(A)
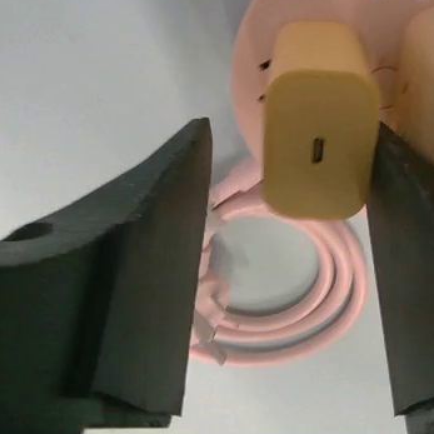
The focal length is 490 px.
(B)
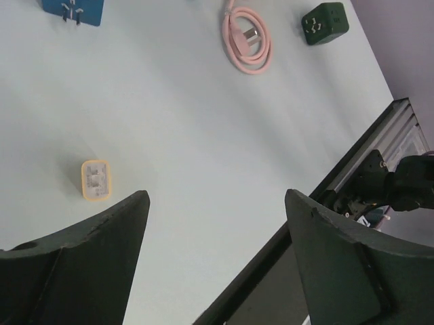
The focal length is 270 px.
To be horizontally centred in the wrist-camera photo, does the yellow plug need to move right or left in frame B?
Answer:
Right
